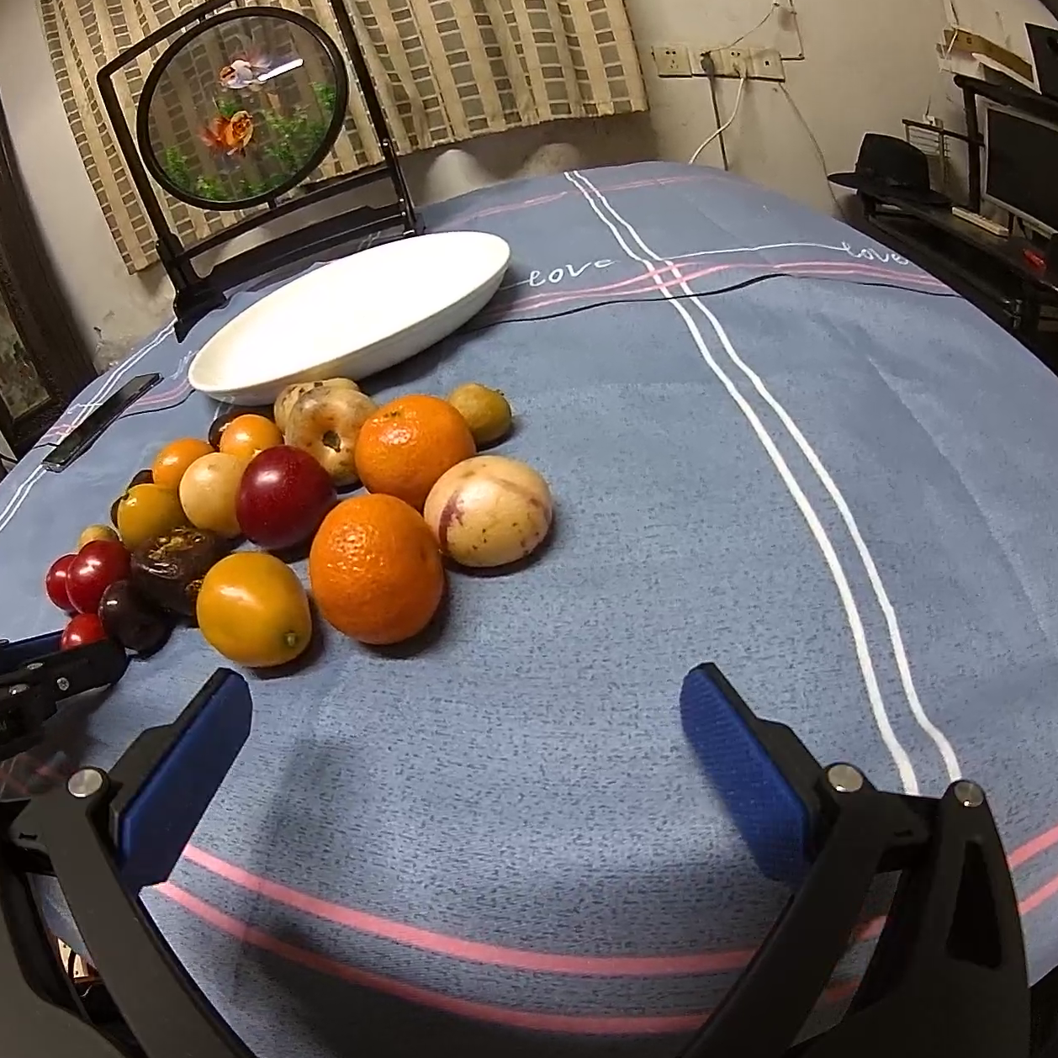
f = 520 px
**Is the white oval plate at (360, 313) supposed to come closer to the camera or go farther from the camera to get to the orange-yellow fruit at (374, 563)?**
closer

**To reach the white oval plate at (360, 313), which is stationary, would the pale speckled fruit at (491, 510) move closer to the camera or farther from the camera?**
farther

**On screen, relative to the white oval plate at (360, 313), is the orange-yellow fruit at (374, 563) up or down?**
down

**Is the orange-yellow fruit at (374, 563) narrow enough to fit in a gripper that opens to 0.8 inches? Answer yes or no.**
no

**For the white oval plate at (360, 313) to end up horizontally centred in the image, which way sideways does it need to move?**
right

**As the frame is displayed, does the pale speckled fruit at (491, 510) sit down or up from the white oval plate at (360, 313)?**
down

